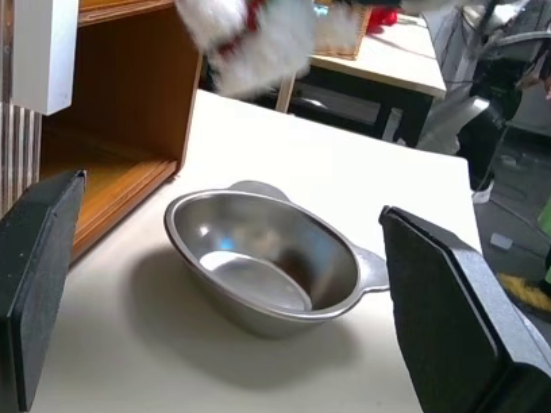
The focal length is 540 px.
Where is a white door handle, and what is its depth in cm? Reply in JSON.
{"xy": [45, 43], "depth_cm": 20.5}
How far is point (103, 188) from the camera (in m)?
0.420
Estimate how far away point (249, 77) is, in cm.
29.2
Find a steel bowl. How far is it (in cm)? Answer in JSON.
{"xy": [272, 263], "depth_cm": 40.1}
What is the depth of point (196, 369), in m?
0.303
